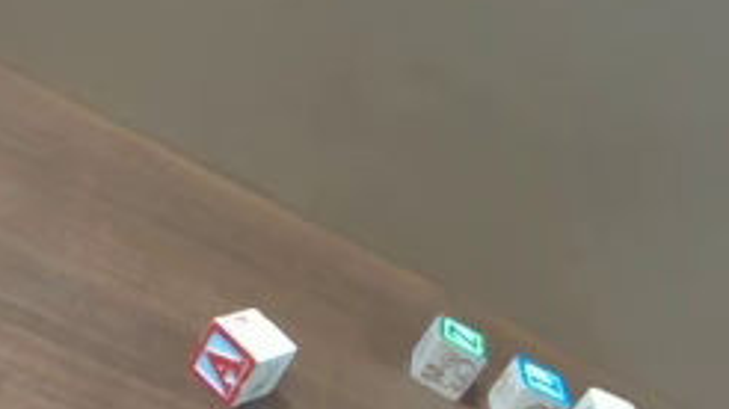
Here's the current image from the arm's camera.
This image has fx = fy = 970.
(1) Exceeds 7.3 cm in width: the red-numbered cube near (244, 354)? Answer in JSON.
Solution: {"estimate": false}
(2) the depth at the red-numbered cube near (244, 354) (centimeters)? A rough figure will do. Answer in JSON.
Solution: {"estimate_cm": 41}
